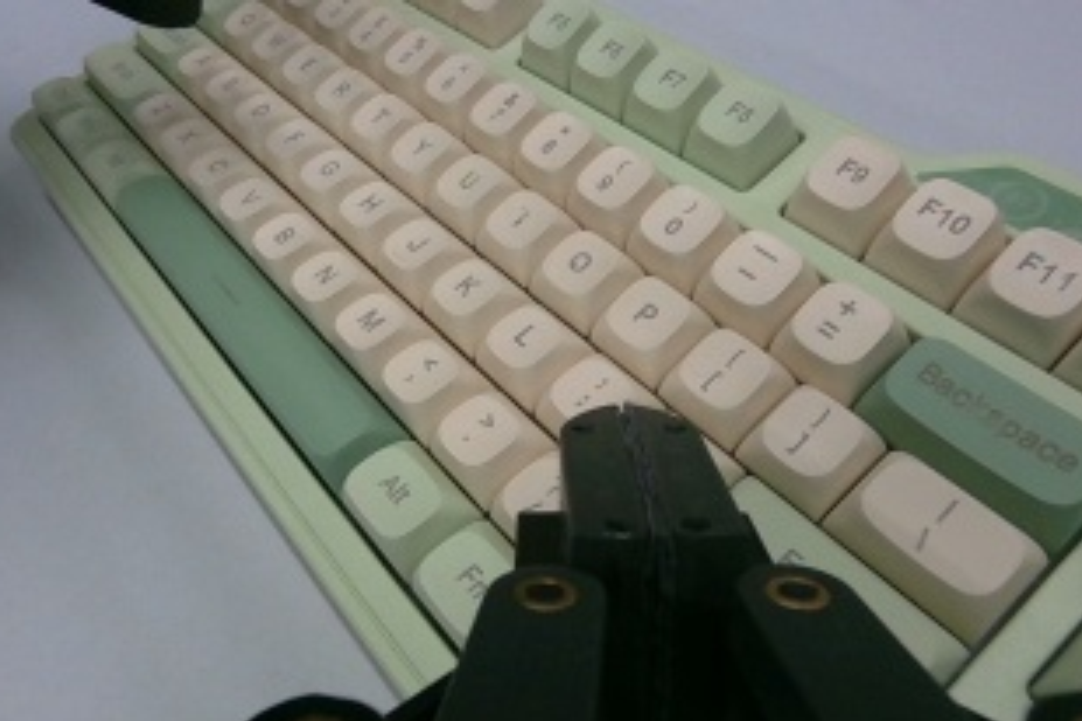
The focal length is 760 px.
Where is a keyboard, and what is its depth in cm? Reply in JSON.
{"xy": [456, 218], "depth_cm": 17.0}
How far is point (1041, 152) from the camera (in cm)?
18.5
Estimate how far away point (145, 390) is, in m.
0.199
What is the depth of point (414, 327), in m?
0.156
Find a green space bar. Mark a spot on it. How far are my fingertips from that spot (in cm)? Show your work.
Where the fingertips would meet: pixel (615, 464), depth: about 11.2 cm
Green space bar: pixel (327, 411), depth: about 14.9 cm
Forward = object depth - fingertip depth = 14.9 - 11.2 = 3.7 cm
Right of the fingertips: about -5.4 cm
Down from the fingertips: about -0.8 cm
Straight-line distance = sqrt(forward^2 + right^2 + down^2) = sqrt(3.7^2 + (-5.4)^2 + (-0.8)^2) = 6.6 cm
